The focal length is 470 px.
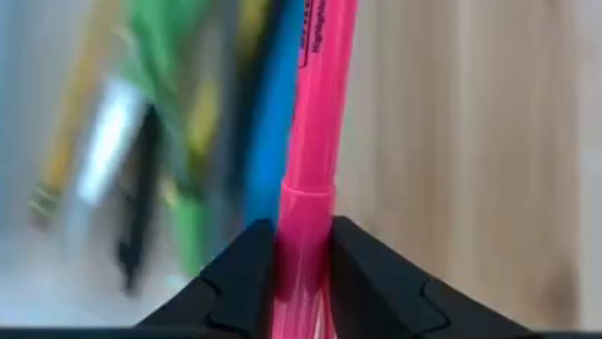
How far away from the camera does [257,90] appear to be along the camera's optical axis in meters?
0.179

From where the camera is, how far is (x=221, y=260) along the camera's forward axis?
81mm

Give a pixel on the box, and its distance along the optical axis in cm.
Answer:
[13,156], 20.1 cm

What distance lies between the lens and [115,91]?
18.3 centimetres

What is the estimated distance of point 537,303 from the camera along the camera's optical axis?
0.190 m

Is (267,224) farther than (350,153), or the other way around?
(350,153)

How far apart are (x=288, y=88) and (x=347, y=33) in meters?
0.089

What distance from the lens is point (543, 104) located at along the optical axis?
191 mm

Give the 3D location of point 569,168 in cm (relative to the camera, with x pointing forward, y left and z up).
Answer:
(19.1, -10.4, 0.1)

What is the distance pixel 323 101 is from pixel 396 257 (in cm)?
3.2

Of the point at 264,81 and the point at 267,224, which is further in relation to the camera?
the point at 264,81

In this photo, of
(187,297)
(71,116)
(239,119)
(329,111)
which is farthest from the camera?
(71,116)

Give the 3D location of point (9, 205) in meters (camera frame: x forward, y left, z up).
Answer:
(0.201, 0.133, -0.016)

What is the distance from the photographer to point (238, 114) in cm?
17.8

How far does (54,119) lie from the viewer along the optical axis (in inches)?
7.91

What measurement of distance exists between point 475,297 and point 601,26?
0.117 m

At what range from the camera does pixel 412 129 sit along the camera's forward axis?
0.194 metres

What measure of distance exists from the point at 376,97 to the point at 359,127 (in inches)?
0.56
